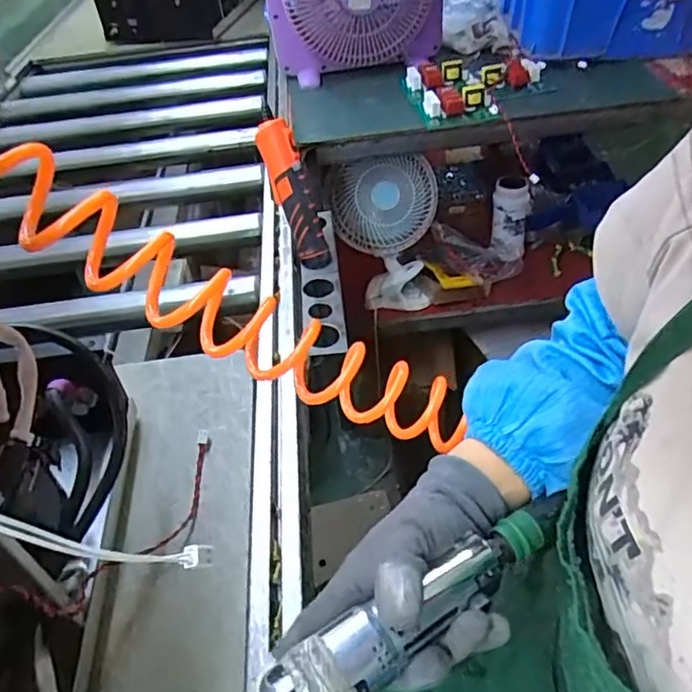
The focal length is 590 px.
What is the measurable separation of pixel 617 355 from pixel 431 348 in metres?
0.850

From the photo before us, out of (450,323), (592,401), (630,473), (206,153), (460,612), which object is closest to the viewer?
(630,473)

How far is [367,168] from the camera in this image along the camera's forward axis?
1.042 m

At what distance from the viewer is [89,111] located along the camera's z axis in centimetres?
122.6

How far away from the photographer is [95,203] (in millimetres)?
351

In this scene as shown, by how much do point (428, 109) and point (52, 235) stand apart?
28.14 inches

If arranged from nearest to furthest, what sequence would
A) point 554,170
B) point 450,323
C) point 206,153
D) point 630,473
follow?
point 630,473, point 206,153, point 450,323, point 554,170

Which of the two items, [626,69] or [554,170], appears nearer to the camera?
[626,69]

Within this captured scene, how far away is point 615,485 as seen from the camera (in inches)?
10.64

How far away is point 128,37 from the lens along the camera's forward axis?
4.320 feet

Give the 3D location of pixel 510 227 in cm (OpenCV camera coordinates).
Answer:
(35.0, -25.1, 123.5)

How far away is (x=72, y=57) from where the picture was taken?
1315 mm

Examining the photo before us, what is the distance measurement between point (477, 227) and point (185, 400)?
3.164ft

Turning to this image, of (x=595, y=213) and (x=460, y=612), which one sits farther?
(x=595, y=213)

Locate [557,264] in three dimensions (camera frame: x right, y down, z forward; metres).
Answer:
(0.457, -0.176, 1.260)

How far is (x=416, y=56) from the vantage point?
1.077 meters

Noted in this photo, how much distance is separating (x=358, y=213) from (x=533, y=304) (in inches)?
16.38

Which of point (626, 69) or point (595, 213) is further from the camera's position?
point (595, 213)

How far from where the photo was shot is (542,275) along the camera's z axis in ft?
4.086

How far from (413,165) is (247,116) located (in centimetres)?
34.2

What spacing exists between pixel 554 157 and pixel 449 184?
265mm

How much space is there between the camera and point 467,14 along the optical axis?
1119mm

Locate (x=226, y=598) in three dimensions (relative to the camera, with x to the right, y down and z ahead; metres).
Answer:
(-0.091, 0.192, 0.464)
